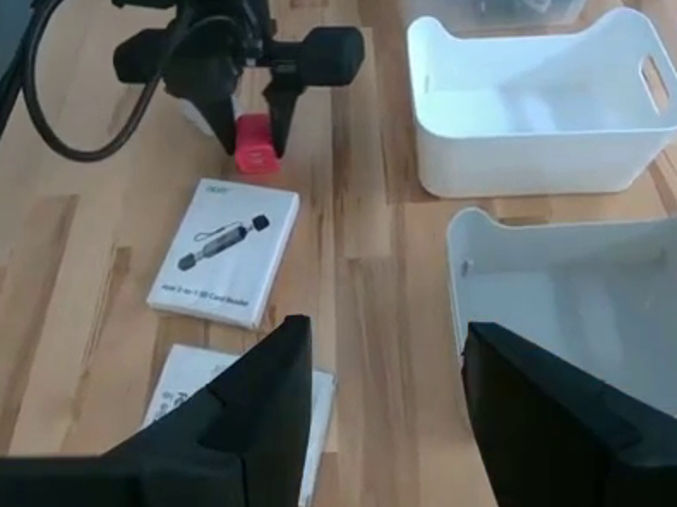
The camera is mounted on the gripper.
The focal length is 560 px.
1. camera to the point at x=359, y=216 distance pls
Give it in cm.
45 centimetres
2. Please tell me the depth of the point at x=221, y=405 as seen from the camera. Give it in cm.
7 centimetres
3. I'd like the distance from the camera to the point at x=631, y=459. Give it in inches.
2 inches
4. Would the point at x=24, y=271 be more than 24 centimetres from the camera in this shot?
yes
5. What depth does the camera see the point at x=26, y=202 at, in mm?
473 millimetres
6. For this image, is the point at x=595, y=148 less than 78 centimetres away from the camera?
yes
